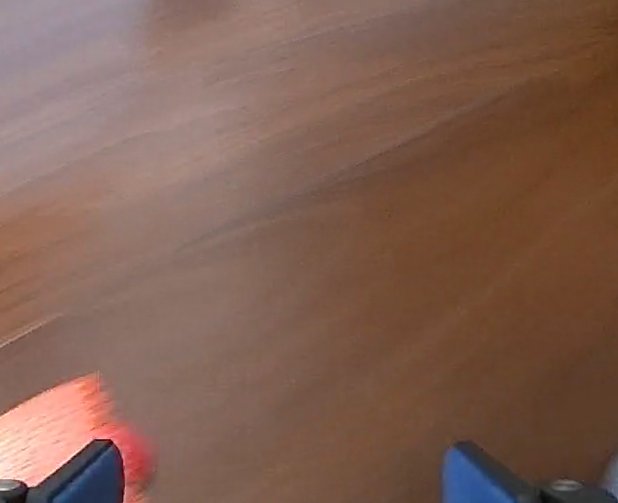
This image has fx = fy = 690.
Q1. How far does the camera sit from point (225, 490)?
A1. 36.2cm

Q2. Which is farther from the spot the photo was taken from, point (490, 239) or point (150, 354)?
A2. Point (490, 239)

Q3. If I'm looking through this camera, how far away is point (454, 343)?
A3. 45.3cm

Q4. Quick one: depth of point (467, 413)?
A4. 42.6cm

